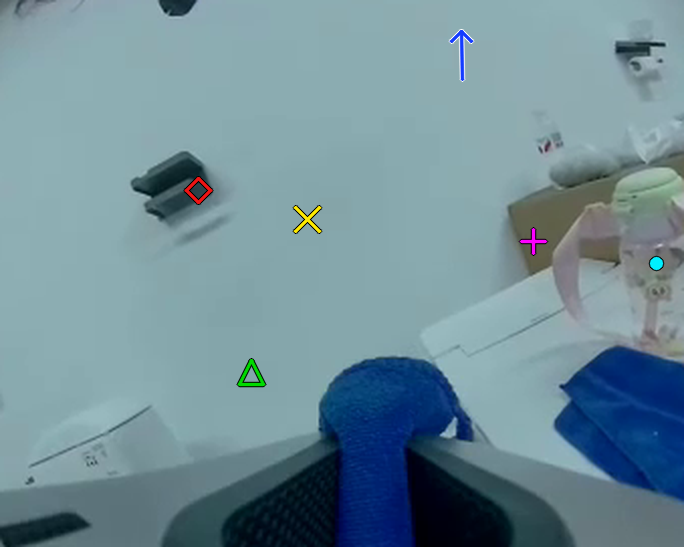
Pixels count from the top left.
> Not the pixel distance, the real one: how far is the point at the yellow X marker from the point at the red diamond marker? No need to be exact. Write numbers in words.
Three hundred millimetres
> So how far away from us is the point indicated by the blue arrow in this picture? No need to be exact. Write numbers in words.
Seven hundred seventy-six millimetres
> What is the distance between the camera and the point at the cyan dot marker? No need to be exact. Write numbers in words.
One hundred eighty-three millimetres
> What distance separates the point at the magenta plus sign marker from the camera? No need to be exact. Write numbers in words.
Seven hundred ten millimetres
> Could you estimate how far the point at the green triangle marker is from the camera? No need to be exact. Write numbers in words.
Eight hundred six millimetres
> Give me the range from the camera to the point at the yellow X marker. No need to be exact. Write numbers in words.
Seven hundred eighty-eight millimetres
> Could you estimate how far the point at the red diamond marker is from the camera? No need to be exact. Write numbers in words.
Seven hundred sixty-five millimetres
